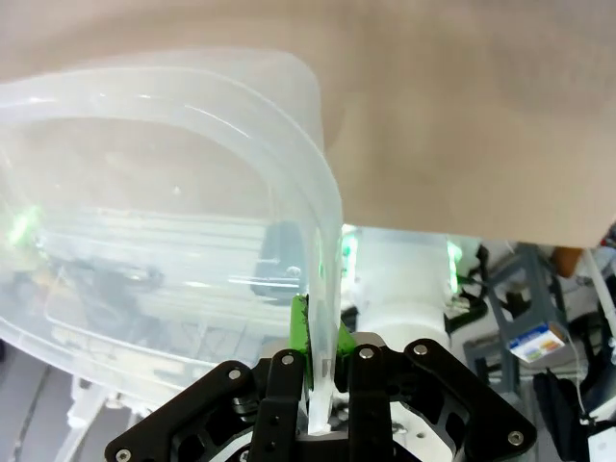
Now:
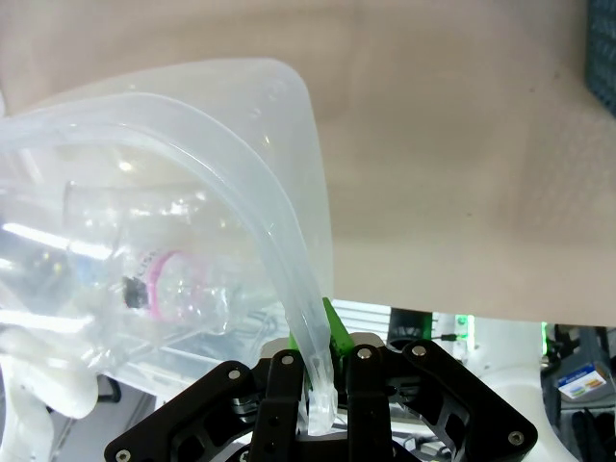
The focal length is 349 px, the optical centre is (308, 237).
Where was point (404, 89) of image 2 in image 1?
out of view
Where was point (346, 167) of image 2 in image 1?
[112, 37]
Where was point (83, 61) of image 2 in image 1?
out of view
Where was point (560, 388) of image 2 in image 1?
[513, 350]
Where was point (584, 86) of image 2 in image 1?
out of view
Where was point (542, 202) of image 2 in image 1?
[354, 31]
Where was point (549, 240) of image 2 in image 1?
[385, 91]
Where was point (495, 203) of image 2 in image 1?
[284, 42]
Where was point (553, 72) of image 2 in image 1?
out of view
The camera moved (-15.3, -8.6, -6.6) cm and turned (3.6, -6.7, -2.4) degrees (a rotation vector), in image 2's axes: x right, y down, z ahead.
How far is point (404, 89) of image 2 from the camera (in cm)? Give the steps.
Match in image 1: out of view, so can't triangulate
Depth ~ 24.1 cm
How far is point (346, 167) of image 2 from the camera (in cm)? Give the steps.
Match in image 1: (112, 37)
Lens distortion: too large to triangulate
Depth ~ 30.0 cm
